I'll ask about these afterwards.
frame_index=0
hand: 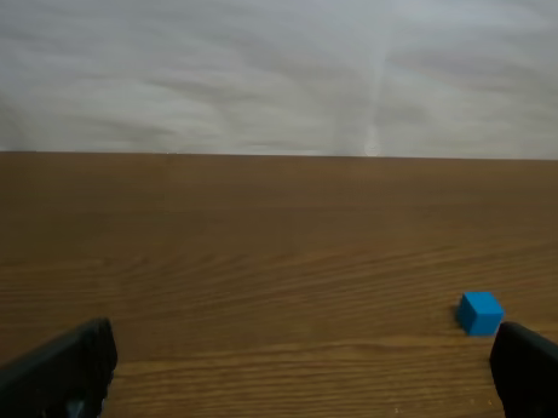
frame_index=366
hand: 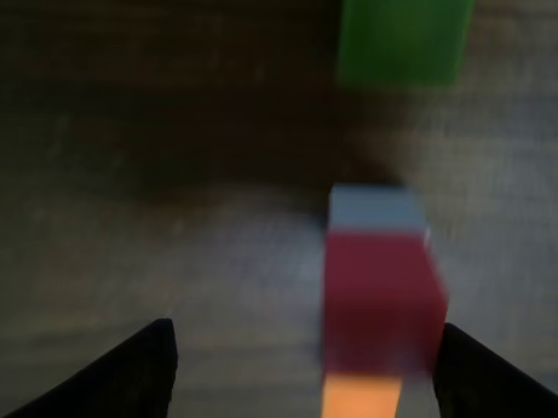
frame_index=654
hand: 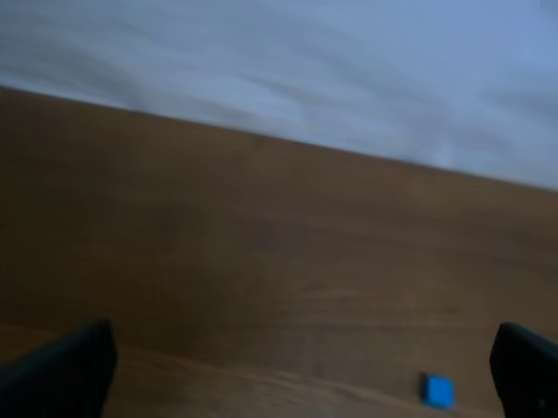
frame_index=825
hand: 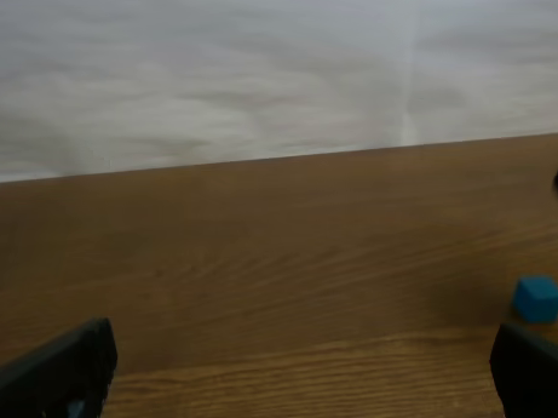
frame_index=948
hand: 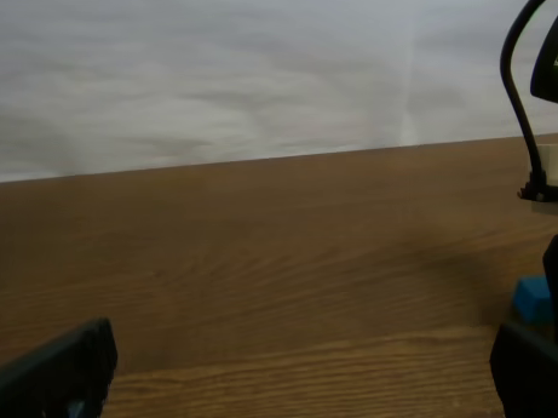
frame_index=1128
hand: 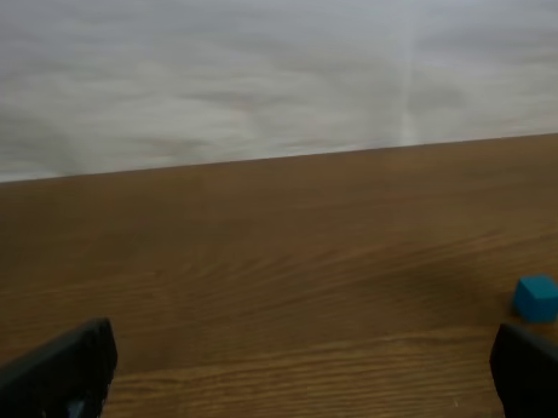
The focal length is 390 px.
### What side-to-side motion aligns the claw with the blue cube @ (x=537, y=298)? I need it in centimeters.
That's 18 cm right.

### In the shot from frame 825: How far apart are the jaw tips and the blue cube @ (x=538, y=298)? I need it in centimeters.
The blue cube @ (x=538, y=298) is 29 cm away.

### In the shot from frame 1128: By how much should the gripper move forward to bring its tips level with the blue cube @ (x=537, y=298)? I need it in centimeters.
19 cm along the approach axis.

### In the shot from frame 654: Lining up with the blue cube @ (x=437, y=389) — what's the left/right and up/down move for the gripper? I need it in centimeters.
14 cm right and 32 cm down to line up with the blue cube @ (x=437, y=389).

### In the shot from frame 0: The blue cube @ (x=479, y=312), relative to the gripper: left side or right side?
Should be right.

